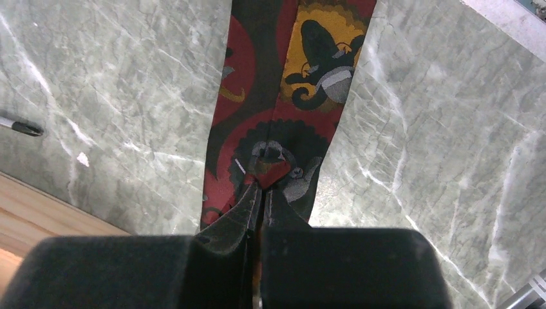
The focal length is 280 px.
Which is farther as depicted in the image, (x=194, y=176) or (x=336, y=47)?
(x=194, y=176)

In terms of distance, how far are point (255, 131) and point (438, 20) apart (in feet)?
0.381

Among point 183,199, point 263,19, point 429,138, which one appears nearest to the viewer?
point 263,19

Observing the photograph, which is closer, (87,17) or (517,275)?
(87,17)

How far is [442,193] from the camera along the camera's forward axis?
0.599ft

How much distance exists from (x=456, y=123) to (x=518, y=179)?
0.059 meters

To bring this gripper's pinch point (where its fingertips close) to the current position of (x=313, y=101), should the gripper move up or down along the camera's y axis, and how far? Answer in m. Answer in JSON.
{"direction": "up", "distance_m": 0.048}

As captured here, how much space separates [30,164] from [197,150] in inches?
4.56

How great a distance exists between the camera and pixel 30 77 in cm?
16.7

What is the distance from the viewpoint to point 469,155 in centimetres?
17.3

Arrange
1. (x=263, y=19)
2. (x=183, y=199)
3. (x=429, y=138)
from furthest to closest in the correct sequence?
(x=183, y=199) > (x=429, y=138) > (x=263, y=19)

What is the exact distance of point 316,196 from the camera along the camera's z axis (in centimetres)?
18.6

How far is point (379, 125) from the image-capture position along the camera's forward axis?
169 millimetres

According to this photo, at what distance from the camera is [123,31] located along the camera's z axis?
156 millimetres

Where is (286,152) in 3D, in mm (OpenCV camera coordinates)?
(5, 0, 163)

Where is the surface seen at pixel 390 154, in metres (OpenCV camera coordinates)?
(0.071, 0.001, 0.175)

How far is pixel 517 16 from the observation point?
147 mm

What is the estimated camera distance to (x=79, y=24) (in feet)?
0.511

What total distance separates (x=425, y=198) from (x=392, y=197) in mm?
22

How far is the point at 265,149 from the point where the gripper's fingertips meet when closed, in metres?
0.024

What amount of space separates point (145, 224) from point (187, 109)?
0.302 ft

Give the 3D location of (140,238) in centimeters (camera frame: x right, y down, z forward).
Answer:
(-1.6, 1.0, 3.3)

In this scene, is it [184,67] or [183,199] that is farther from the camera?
[183,199]

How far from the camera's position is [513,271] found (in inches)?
7.92

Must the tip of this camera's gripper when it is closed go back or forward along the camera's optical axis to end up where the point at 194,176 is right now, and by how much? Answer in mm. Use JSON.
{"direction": "forward", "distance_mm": 35}

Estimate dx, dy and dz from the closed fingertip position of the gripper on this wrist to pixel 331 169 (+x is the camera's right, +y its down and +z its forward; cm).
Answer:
(4.0, -0.8, 3.1)

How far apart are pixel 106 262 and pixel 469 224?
0.222 metres
